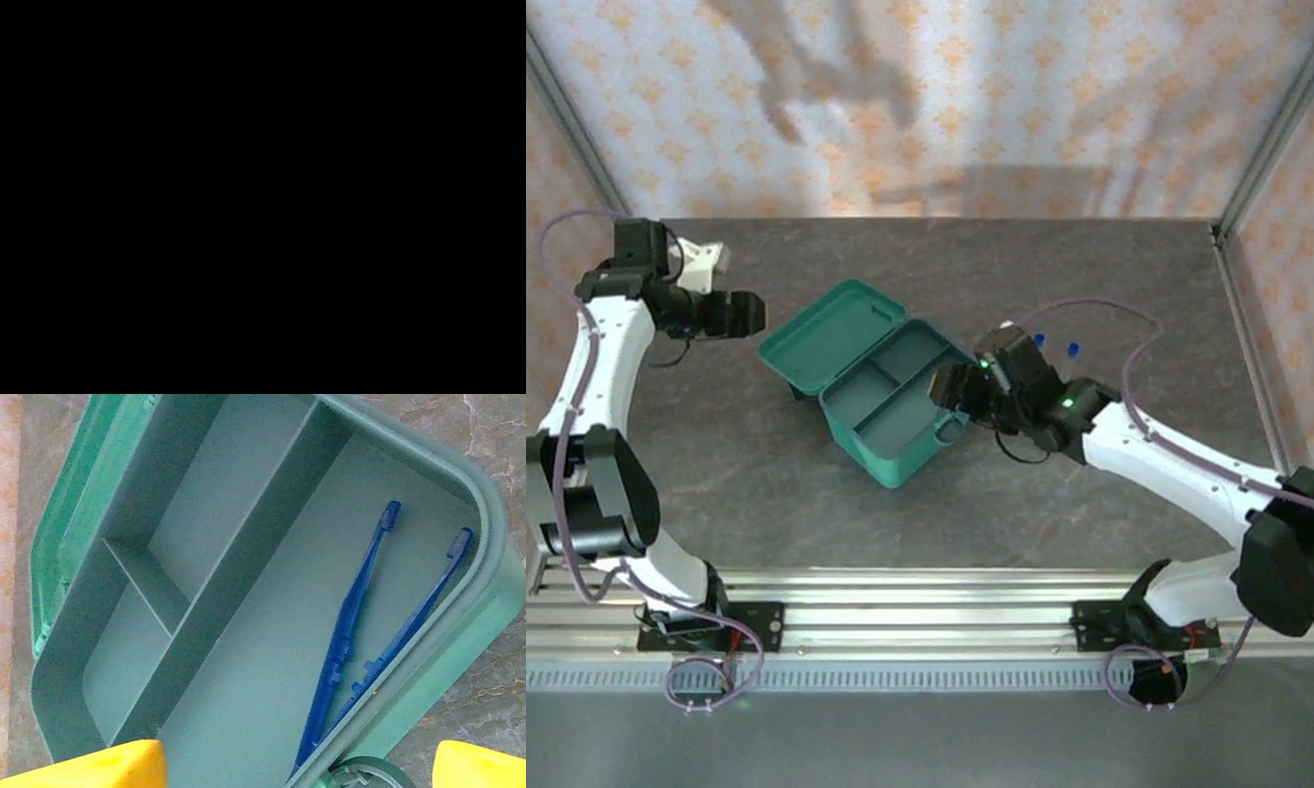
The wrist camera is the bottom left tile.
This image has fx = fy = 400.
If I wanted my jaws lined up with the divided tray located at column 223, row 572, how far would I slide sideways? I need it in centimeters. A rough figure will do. 3 centimeters left.
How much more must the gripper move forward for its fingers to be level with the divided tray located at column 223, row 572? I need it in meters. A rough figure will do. 0.08 meters.
